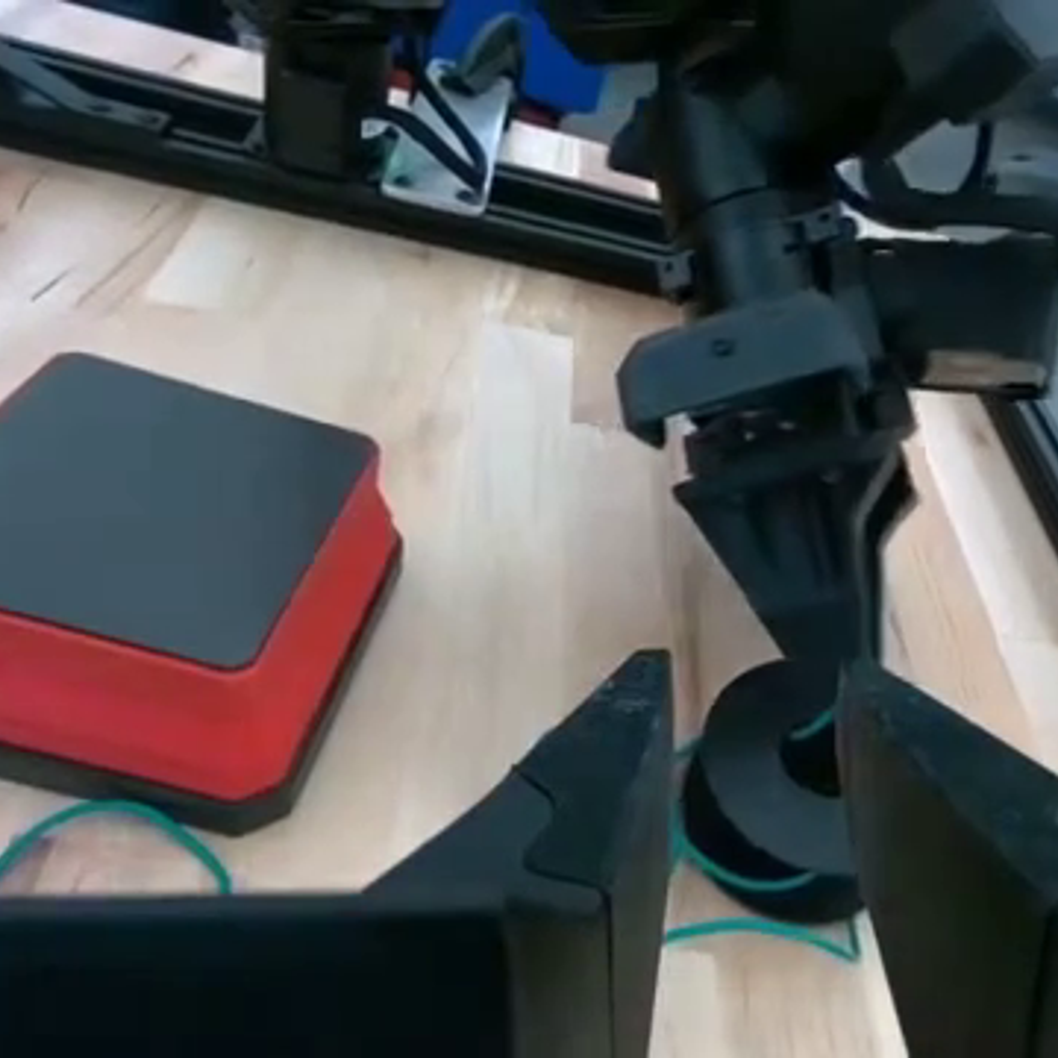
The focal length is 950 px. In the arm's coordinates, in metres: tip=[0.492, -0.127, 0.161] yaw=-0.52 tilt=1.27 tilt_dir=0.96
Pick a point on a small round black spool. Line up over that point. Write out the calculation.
Small round black spool: at (762, 803)
Spot straight below the gripper: below the image
Gap right in the image ≈ 0.050 m
Gap up in the image ≈ 0.080 m
Image right, in the arm's axes = (cos(yaw), sin(yaw)) = (cos(-0.52), sin(-0.52)) = (0.868, -0.497)
Image up, in the arm's axes = (-sin(yaw), cos(yaw)) = (0.497, 0.868)
Move = gap right × image right + gap up × image up = 0.050 × (0.868, -0.497) + 0.080 × (0.497, 0.868) = (0.083, 0.045) m
Target = tip + move = (0.492, -0.127) + (0.083, 0.045) = (0.575, -0.082) m
Distance to move = √(0.083² + 0.045²) = 0.094 m
Lined up before moving (within 0.02 m)? 0.094 ≥ 0.02, so no
